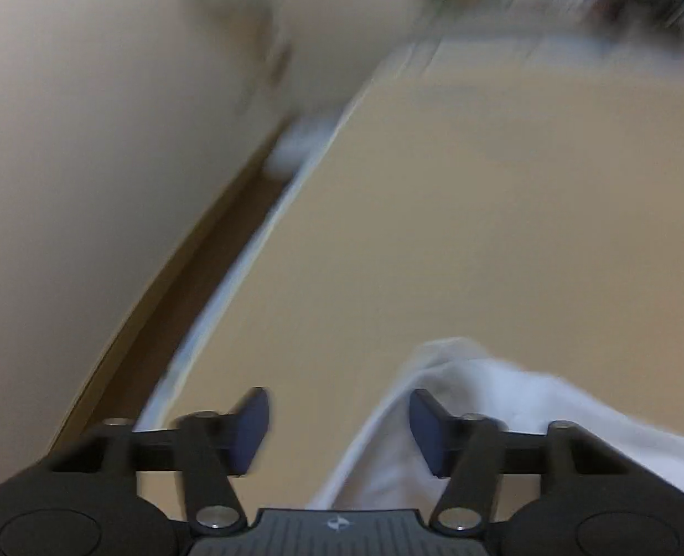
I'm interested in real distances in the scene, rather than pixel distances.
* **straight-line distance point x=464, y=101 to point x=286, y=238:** 54.1 cm
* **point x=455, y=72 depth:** 99.1 cm
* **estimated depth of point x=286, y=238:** 63.7 cm
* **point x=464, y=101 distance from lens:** 84.4 cm
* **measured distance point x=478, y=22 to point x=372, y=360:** 180.0 cm
